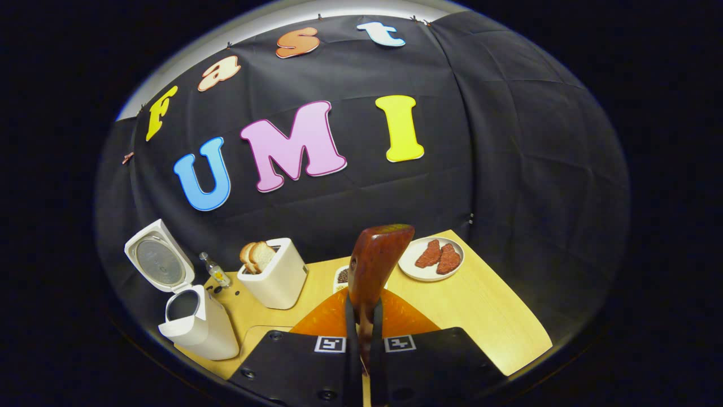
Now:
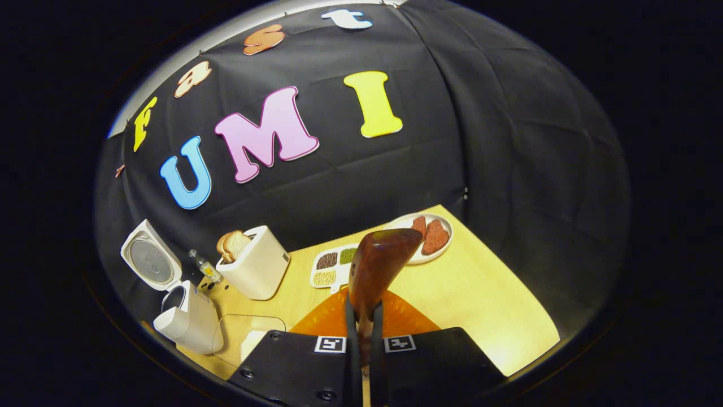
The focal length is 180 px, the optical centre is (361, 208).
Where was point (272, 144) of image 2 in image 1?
[300, 158]
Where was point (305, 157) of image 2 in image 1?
[331, 174]
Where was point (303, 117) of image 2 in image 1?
[333, 134]
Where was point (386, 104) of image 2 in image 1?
[411, 131]
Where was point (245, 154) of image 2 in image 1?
[271, 164]
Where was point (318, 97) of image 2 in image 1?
[349, 115]
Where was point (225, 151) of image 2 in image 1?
[249, 158]
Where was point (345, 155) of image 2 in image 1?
[368, 176]
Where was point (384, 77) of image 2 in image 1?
[412, 102]
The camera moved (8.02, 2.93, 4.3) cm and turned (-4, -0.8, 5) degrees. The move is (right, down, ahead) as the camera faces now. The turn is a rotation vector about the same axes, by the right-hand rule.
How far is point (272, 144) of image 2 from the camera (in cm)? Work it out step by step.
Same point in image 1: (300, 158)
Lens distortion: too large to triangulate
Depth by eye ≈ 51.5 cm
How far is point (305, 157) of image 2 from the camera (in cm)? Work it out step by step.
Same point in image 1: (331, 174)
Lens distortion: too large to triangulate
Depth by eye ≈ 55.9 cm
